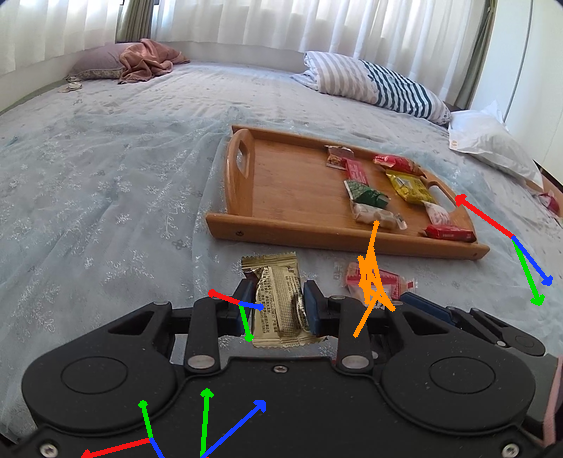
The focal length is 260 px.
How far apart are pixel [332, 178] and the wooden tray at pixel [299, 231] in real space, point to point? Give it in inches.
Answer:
6 inches
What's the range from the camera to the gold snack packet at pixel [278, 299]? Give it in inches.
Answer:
6 inches
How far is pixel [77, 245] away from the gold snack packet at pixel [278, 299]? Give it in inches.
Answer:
8 inches
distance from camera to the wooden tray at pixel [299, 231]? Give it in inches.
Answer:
10 inches
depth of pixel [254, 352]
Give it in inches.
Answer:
6 inches
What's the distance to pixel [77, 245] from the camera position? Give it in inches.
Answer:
7 inches
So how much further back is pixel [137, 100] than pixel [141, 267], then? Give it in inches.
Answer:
15 inches
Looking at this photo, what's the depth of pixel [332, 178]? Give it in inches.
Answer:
15 inches
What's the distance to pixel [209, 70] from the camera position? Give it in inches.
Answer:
43 inches
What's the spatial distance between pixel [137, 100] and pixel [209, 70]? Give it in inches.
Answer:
26 inches
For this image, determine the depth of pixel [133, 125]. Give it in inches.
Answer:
15 inches
